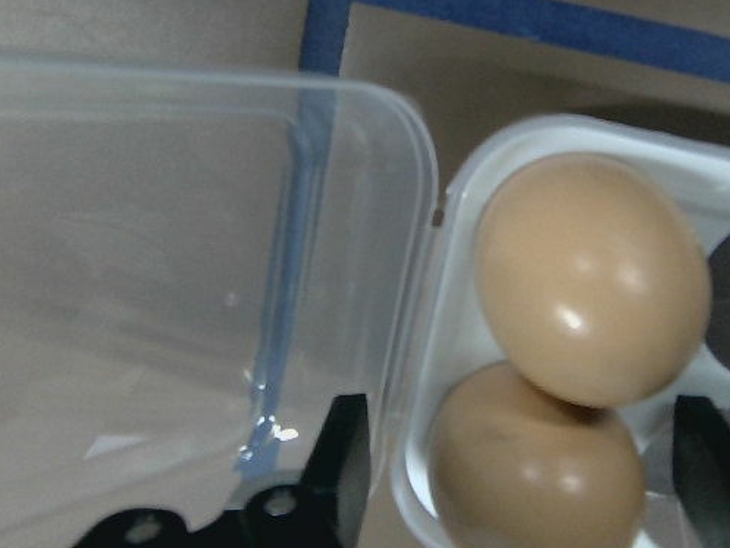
Input: How much is the width of the brown egg @ 595,288 (inches)? Tell me briefly.
Output: About 1.6 inches, judging by the image.
